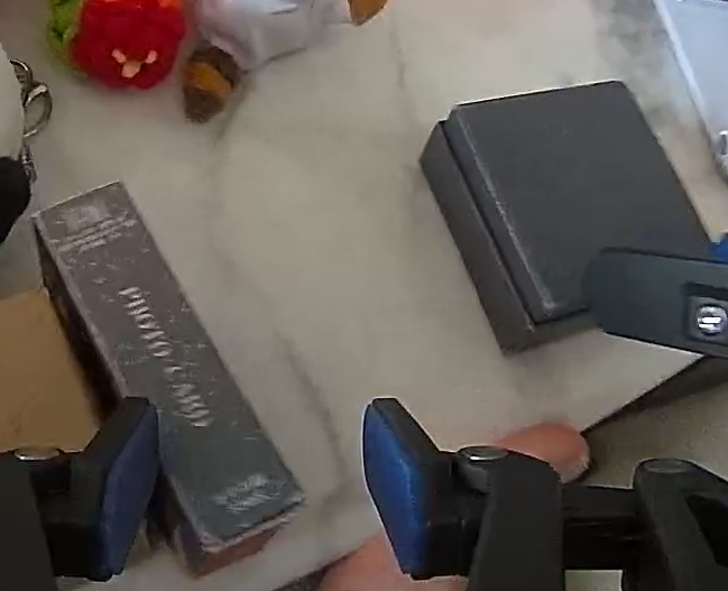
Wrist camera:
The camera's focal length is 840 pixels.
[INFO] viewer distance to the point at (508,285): 24 centimeters
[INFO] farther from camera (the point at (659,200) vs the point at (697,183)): the point at (697,183)
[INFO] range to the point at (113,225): 19 centimeters
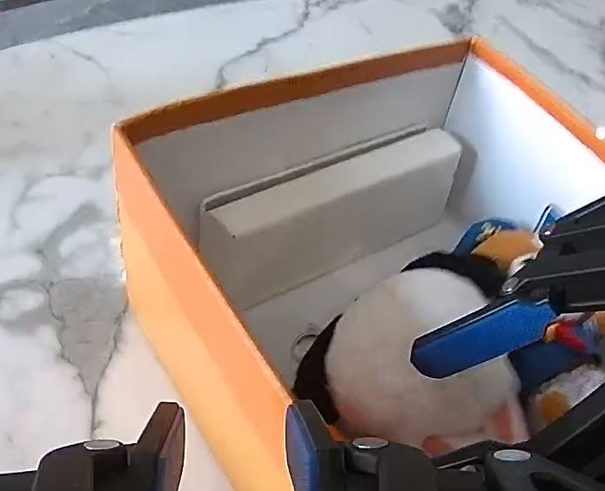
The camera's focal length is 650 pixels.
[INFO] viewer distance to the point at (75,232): 39 centimeters
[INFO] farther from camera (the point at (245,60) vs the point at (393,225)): the point at (245,60)
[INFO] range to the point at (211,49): 55 centimeters
